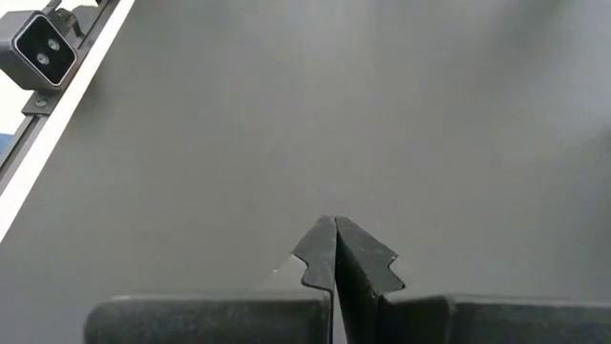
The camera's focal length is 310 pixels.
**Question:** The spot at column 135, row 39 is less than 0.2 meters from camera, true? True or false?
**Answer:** False.

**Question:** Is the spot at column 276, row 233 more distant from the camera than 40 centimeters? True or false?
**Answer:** False.

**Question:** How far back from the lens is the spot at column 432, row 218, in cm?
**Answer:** Depth: 21.9 centimeters.

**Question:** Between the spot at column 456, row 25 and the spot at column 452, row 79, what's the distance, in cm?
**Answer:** Roughly 8.7 centimeters.

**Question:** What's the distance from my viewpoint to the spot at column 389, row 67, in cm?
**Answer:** It's roughly 29.6 centimeters from the lens.

